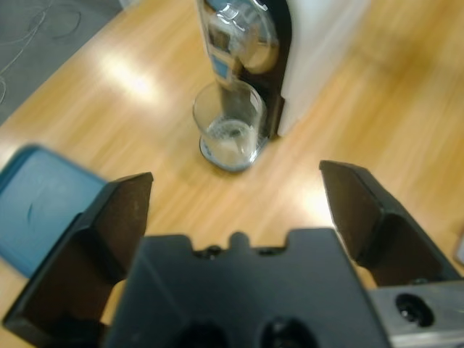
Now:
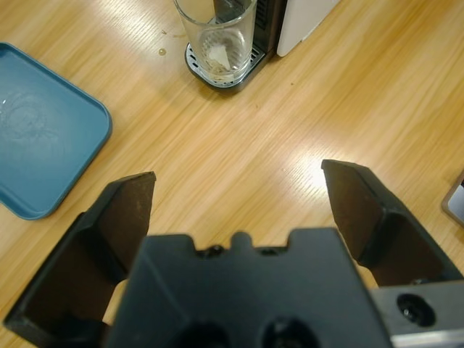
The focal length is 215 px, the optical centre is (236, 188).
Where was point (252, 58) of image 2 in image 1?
[257, 143]
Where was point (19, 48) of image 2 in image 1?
[50, 144]
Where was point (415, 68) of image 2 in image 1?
[404, 131]
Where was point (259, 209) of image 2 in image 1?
hidden
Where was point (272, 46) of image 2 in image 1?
[273, 129]
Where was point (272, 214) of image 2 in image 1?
hidden
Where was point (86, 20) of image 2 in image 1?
[110, 118]
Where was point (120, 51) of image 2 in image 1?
[142, 143]
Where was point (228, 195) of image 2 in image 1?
hidden
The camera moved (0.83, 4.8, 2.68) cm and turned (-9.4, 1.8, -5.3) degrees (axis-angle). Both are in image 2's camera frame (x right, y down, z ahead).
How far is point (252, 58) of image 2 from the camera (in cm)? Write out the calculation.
Same point in image 1: (257, 143)
Lens distortion: small
With the camera's turn undone = (257, 143) rotated by (9.4, -1.8, 5.3) degrees = (257, 107)
Shift in y = 107 − 58 = 49 px
Pixels from centre = 107 − 188 = -81 px
Depth = (focal length × move down − pixels from centre × move ahead) ÷ shift = (215 × 4.8 − (-81) × 2.68) ÷ 49 = (1032 − (-217.08)) ÷ 49 = 1249.08 ÷ 49 = 25.5 cm
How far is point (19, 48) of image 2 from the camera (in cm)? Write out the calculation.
Same point in image 1: (50, 144)
Lens distortion: too large to triangulate
Depth by eye ≈ 29.3 cm
